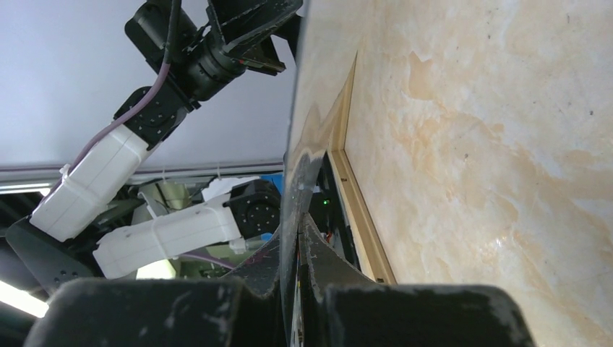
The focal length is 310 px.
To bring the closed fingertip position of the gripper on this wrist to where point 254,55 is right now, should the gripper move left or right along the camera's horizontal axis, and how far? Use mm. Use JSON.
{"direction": "left", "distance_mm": 50}

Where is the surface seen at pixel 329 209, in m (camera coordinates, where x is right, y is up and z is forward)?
(0.034, -0.049, 0.455)

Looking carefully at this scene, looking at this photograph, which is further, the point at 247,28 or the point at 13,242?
the point at 13,242

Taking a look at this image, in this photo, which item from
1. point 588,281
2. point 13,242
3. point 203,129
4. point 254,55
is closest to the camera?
point 588,281

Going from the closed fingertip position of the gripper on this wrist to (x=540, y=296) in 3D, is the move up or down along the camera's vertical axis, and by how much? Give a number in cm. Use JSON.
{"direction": "down", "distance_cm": 2.8}

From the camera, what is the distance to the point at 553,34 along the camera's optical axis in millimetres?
110

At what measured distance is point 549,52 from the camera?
112mm

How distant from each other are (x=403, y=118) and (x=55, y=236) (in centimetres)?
45.5

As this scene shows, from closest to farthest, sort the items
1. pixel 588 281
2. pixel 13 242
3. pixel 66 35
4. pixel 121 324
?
pixel 121 324
pixel 588 281
pixel 13 242
pixel 66 35

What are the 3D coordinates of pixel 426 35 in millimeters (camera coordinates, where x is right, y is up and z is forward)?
(74, 87, 192)

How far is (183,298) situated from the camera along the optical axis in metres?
0.03

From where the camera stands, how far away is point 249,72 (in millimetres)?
622

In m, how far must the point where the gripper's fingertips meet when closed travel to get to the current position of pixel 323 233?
0.33

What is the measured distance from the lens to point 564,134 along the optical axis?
0.11m

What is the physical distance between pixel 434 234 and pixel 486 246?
1.88 inches

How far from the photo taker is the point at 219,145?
0.77 metres

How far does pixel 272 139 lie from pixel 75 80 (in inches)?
16.16

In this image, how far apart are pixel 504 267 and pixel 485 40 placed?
105 millimetres

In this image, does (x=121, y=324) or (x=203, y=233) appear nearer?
(x=121, y=324)

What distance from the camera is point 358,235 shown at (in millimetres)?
330

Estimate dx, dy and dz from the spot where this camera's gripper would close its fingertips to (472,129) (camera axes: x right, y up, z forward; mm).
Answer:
(88, 44, 8)

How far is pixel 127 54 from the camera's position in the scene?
55.5 cm

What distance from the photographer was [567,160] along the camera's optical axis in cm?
10.9

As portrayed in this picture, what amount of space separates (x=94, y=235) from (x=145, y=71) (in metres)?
0.32

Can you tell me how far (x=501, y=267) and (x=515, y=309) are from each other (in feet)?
0.44

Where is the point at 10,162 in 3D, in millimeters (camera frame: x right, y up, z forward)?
(-693, 31, 722)

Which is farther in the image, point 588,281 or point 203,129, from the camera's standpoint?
point 203,129
